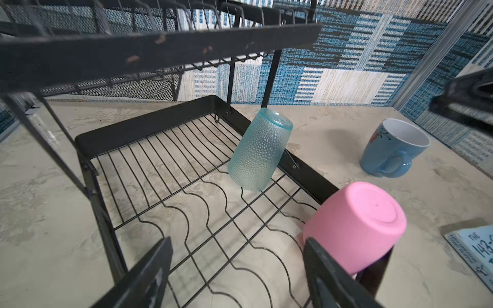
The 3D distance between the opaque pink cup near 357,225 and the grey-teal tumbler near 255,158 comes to 15 centimetres.
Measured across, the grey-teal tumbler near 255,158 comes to 7 centimetres.
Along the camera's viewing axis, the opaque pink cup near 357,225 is 17 centimetres out.
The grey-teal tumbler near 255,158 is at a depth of 28 centimetres.
